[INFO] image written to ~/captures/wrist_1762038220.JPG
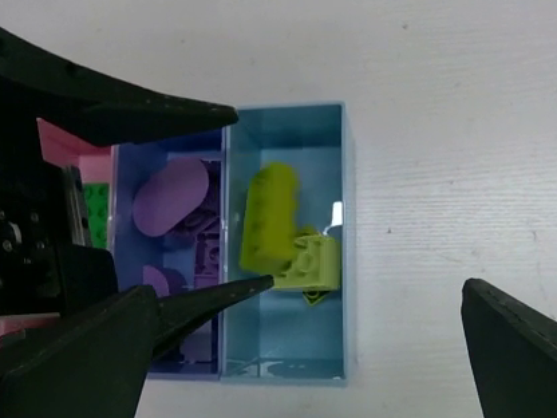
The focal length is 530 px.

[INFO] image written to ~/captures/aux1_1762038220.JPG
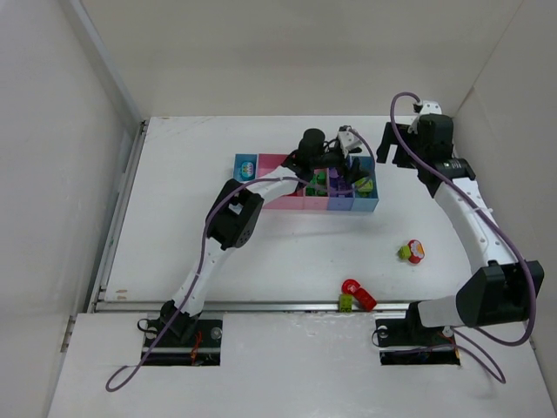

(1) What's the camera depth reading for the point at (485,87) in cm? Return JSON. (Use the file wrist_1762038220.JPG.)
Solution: {"answer_cm": 37.0}
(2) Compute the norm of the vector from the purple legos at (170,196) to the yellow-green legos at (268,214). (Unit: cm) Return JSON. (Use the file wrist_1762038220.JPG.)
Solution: {"answer_cm": 6.6}
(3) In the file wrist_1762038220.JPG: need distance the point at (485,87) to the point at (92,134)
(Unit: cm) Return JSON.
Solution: {"answer_cm": 26.5}
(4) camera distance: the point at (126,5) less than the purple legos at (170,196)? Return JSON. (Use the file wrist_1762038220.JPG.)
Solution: {"answer": false}
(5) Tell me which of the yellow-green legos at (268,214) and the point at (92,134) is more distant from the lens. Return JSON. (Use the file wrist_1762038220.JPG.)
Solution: {"answer": "yellow-green legos at (268,214)"}
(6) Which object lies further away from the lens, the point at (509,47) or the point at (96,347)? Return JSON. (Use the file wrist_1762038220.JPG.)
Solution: {"answer": "point at (509,47)"}
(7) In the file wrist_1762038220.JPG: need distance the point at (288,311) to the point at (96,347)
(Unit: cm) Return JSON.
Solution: {"answer_cm": 26.8}
